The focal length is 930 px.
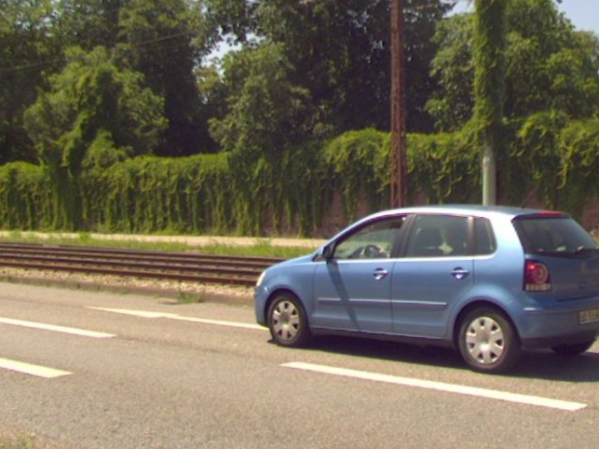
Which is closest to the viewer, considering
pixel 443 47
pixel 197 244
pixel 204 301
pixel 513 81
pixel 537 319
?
pixel 537 319

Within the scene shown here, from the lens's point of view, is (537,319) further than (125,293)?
No

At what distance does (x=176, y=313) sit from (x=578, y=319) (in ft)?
22.1

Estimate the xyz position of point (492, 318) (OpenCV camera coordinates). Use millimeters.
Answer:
(1654, 779, 7903)

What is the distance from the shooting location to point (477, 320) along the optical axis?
7978 millimetres

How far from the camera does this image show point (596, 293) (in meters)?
7.21

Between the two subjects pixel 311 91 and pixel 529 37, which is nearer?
pixel 529 37

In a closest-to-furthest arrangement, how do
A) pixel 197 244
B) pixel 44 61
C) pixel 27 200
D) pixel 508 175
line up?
pixel 508 175
pixel 197 244
pixel 27 200
pixel 44 61

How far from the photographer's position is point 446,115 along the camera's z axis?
29.7 metres

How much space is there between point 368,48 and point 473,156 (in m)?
9.93

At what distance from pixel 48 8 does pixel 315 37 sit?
81.1 feet

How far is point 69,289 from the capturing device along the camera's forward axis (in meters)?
17.2

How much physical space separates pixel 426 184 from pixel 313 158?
4.58 meters

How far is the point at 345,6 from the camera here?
3352 cm

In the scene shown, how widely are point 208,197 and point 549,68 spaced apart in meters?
13.2

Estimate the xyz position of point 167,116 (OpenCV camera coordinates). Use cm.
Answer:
(-718, -576, 5125)

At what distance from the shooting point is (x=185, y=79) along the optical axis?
170 ft

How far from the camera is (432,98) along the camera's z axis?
103 ft

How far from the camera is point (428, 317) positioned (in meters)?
8.36

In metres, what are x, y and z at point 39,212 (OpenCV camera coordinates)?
(-11.65, -0.55, 42.66)

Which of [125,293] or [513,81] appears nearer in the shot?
[125,293]

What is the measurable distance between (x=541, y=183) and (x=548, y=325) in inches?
714

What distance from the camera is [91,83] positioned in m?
40.5
